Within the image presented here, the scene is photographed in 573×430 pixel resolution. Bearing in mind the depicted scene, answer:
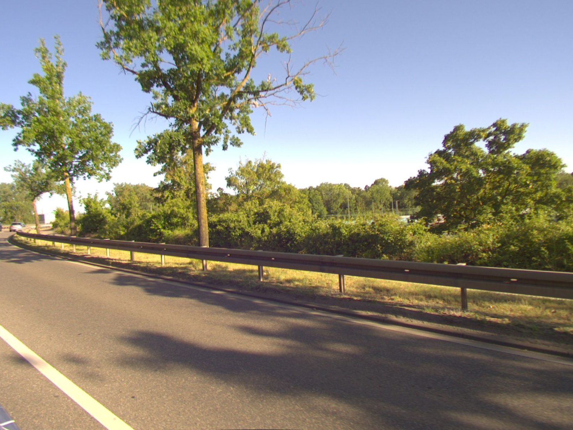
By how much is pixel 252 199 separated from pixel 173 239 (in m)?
4.32

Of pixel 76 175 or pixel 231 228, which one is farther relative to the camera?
pixel 76 175

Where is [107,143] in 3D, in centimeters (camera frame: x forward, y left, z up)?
(1790, 930, 360)

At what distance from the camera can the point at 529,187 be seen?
13462mm

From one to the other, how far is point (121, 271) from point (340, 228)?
257 inches

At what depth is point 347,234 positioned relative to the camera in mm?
10764

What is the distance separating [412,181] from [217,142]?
32.1 feet

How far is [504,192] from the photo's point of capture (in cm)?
1576

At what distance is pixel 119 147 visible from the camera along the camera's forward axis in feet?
67.6

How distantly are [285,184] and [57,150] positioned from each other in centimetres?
1209

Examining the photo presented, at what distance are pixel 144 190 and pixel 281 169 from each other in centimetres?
898

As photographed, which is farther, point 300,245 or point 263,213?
point 263,213

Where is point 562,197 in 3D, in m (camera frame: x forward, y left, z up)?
(12.17, -8.85, 0.54)

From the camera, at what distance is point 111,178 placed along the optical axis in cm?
1895

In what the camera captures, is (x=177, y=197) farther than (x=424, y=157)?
Yes

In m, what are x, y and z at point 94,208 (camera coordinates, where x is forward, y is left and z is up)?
(26.53, 14.82, 0.46)

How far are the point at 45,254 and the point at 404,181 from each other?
1657 centimetres

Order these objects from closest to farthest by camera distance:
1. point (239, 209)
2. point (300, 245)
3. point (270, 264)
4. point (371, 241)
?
point (270, 264)
point (371, 241)
point (300, 245)
point (239, 209)

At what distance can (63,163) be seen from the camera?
634 inches

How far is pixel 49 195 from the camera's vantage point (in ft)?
84.2

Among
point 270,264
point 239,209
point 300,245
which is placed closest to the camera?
point 270,264

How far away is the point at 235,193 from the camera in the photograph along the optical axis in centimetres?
1821

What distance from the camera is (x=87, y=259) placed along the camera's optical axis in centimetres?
1251
